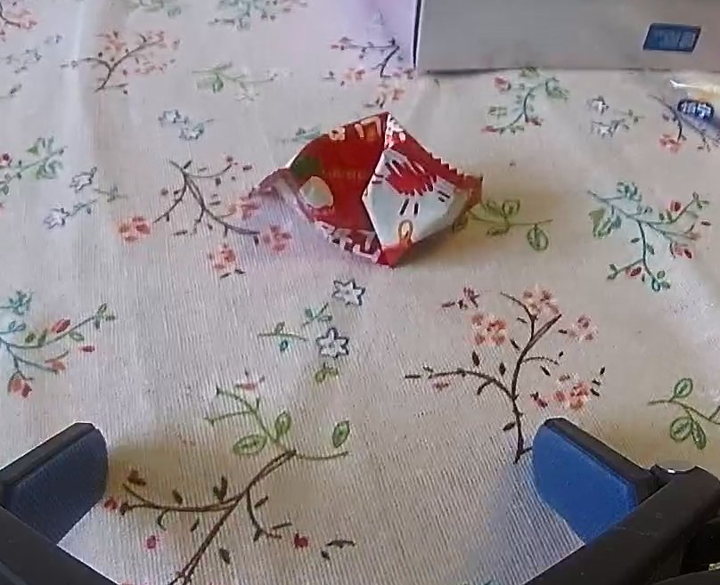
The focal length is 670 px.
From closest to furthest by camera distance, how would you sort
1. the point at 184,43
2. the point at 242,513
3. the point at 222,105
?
the point at 242,513 < the point at 222,105 < the point at 184,43

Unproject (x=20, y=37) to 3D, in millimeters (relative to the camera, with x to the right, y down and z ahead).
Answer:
(-172, -130, 290)

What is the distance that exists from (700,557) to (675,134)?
0.680 ft

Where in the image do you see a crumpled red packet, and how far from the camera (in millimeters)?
(380, 202), 181 millimeters

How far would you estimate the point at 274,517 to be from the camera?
0.143 meters

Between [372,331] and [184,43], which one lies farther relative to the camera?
[184,43]

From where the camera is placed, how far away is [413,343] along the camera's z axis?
0.582 feet

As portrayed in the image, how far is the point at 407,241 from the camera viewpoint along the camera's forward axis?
0.613ft

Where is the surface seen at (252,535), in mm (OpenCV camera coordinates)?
(-23, 54, 140)

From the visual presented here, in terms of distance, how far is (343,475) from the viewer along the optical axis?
15.1 centimetres

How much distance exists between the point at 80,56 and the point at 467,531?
257mm

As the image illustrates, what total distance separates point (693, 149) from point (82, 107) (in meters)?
0.248

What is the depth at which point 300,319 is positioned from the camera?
0.181 meters

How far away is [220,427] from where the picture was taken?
0.519 ft

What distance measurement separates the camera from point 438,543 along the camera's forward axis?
141 mm

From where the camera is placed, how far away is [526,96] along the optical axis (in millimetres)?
257

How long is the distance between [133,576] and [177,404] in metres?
0.046

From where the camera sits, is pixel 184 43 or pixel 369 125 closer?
pixel 369 125
